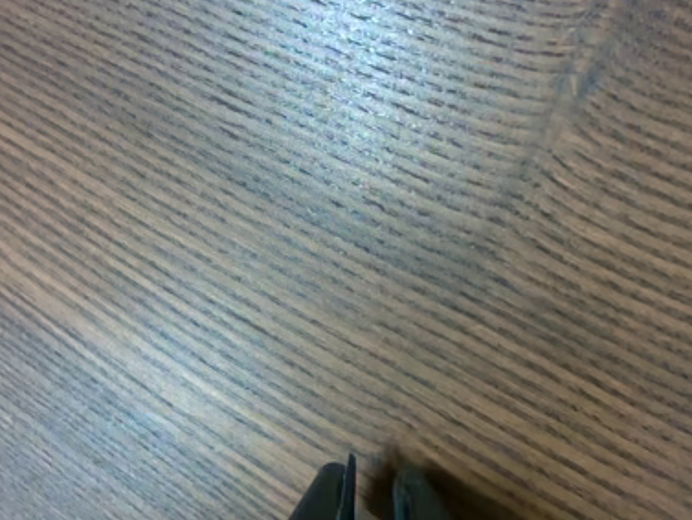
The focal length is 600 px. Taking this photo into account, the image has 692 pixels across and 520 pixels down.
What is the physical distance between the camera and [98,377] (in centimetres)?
12.3

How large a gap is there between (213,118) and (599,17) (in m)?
0.064

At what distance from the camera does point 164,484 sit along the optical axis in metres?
0.118

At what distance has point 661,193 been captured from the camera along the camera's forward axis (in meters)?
0.077

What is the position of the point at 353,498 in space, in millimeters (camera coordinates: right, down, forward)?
(1, 40, 98)

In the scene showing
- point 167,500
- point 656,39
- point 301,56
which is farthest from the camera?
point 167,500

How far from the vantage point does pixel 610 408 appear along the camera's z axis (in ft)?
0.268

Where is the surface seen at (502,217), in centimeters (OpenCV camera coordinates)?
(2.3, -0.6, 8.6)

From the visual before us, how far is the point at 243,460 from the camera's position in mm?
109

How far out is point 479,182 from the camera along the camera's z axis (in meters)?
0.087

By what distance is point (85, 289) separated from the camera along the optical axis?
12.2 centimetres

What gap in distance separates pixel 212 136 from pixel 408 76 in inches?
1.46

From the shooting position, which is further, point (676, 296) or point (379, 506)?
point (379, 506)

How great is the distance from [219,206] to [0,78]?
61mm

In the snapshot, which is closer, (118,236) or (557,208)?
(557,208)

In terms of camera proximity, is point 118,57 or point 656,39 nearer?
point 656,39

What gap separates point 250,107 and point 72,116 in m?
0.041

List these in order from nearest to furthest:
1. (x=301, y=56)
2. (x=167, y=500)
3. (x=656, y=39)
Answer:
(x=656, y=39) → (x=301, y=56) → (x=167, y=500)

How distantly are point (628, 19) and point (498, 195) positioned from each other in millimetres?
28

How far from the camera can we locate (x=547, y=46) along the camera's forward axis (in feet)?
0.268

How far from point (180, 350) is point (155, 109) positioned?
0.045 m

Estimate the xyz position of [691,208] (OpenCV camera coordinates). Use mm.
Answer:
(45, -7, 76)

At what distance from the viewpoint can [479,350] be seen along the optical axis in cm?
8.9
